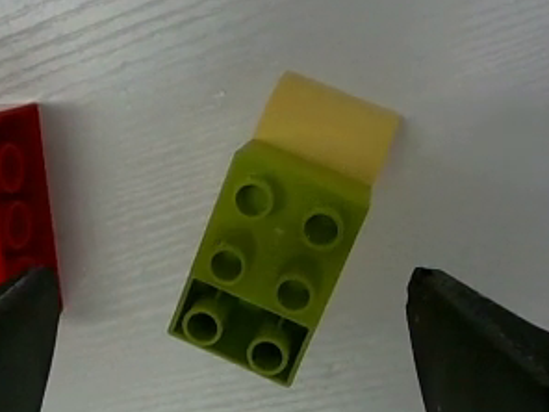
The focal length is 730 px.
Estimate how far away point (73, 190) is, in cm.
20.9
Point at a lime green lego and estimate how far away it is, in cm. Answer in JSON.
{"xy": [286, 218], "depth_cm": 15.7}
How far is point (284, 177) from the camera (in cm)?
15.6
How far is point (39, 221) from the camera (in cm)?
20.5
